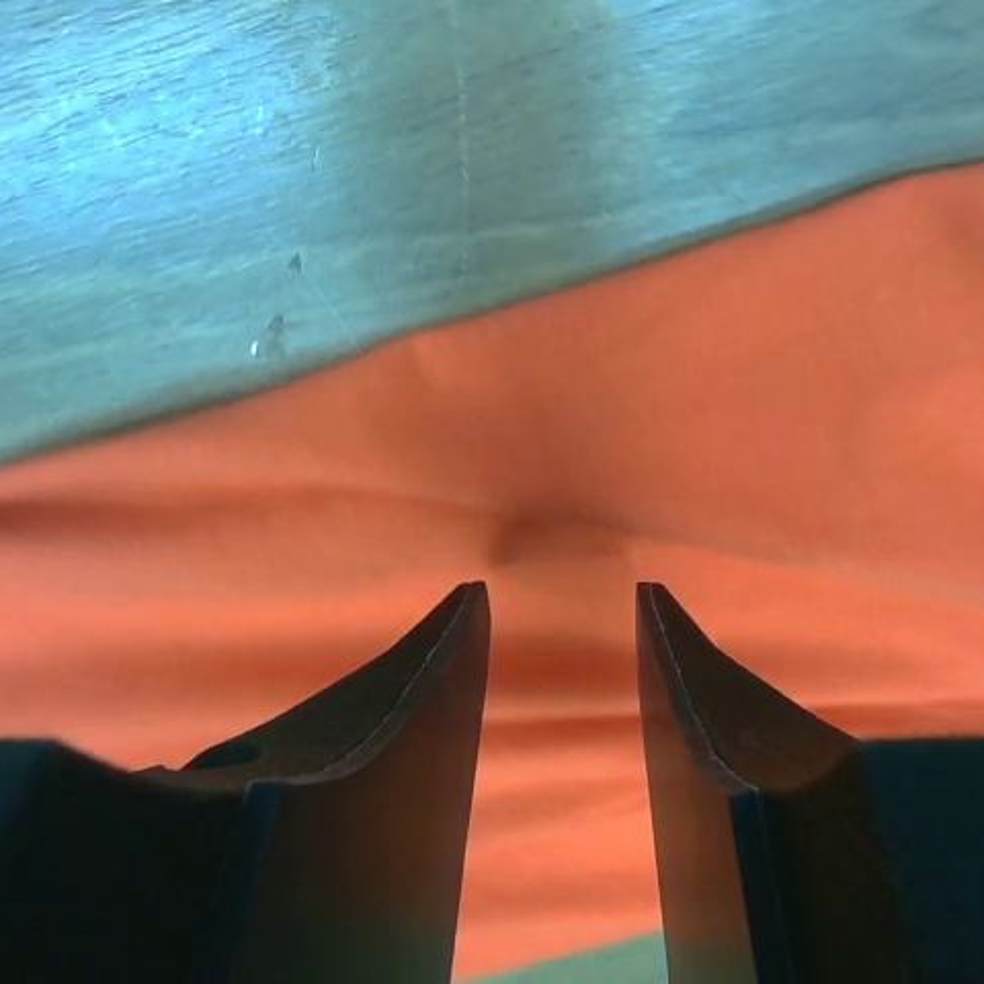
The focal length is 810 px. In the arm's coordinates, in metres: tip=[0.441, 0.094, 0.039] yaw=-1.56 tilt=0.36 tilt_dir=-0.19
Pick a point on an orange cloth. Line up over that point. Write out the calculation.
Orange cloth: at (911, 429)
Where the gripper would land: (555, 545)
Offset right in the image: about 0.071 m
Offset up in the image: about 0.024 m
Image right, in the arm's axes = (cos(yaw), sin(yaw)) = (cos(-1.56), sin(-1.56)) = (0.011, -1.000)
Image up, in the arm's axes = (-sin(yaw), cos(yaw)) = (1.000, 0.011)
Move = offset right * image right + offset up * image up = 0.071 * (0.011, -1.000) + 0.024 * (1.000, 0.011) = (0.025, -0.071) m
Target = tip + move = (0.441, 0.094) + (0.025, -0.071) = (0.466, 0.023) m
Length of the move = sqrt(0.025^2 + (-0.071)^2) = 0.075 m
Already lined up (within 0.02 m)? 0.075 >= 0.02, so no
